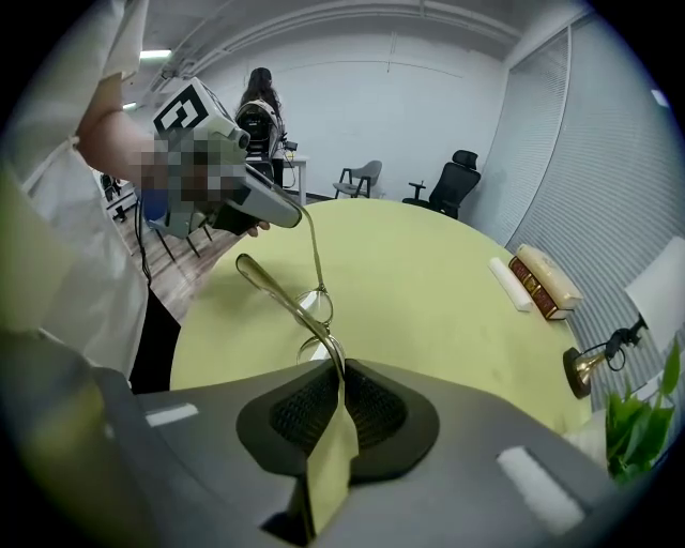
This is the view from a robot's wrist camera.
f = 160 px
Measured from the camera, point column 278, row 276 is 10in away.
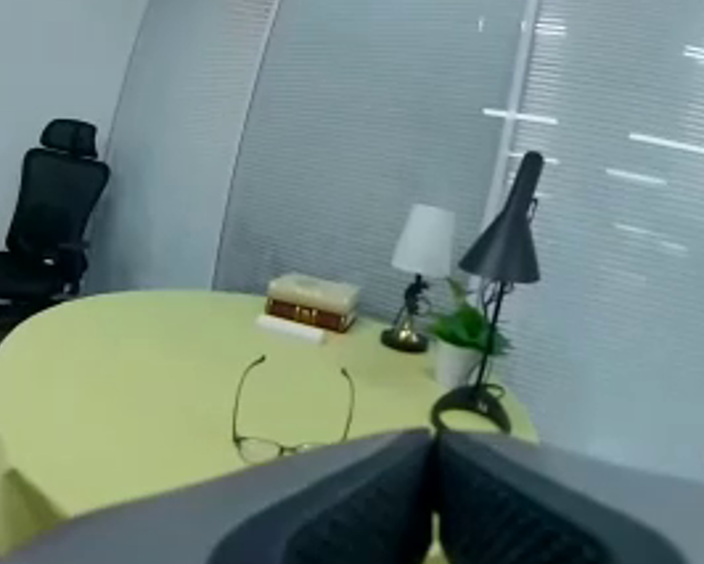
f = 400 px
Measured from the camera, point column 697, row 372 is 36in away.
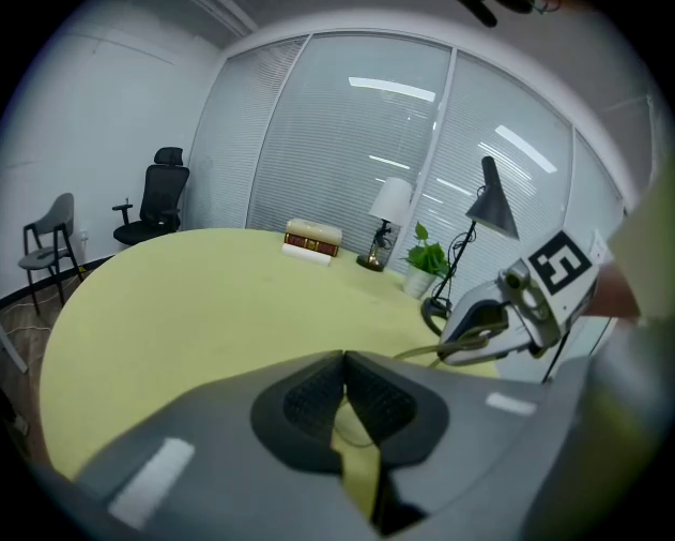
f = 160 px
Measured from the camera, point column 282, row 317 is 10in away.
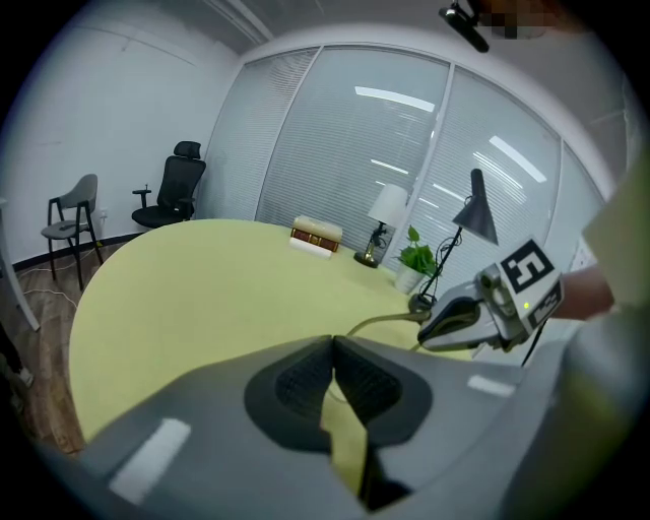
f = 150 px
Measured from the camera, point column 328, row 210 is 40in away.
